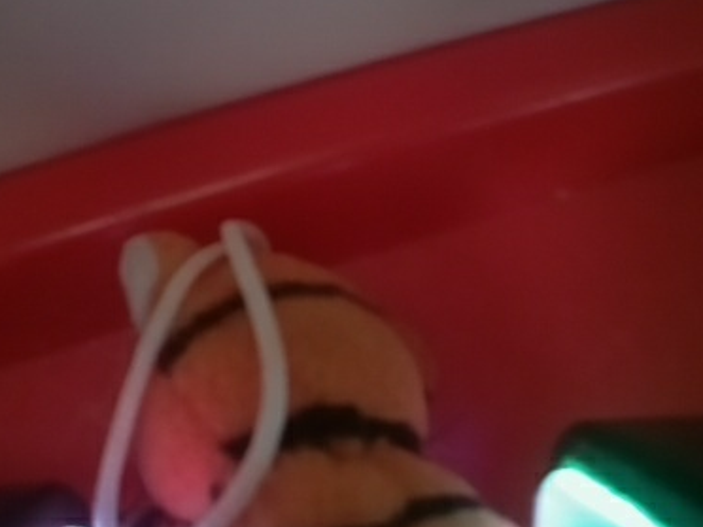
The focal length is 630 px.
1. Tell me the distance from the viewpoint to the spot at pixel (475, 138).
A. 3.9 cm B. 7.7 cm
B. 7.7 cm
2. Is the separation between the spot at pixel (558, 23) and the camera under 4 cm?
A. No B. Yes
A. No
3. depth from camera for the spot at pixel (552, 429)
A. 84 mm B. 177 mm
A. 84 mm
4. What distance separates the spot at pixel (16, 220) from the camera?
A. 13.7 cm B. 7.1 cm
B. 7.1 cm
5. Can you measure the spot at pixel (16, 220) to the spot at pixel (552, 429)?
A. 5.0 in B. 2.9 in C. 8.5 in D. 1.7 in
B. 2.9 in
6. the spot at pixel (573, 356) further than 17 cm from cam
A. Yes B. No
B. No
